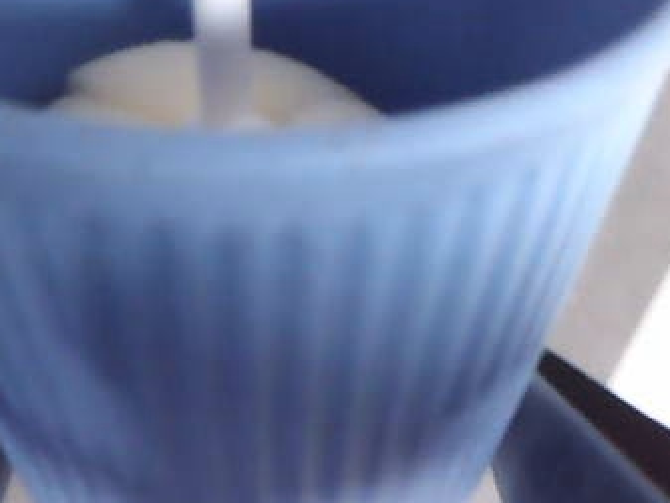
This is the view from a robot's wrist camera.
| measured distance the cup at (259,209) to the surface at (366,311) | 1.4cm |
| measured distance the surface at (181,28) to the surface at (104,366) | 6.6cm |
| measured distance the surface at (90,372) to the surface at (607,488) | 5.7cm |
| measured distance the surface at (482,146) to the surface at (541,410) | 6.2cm |
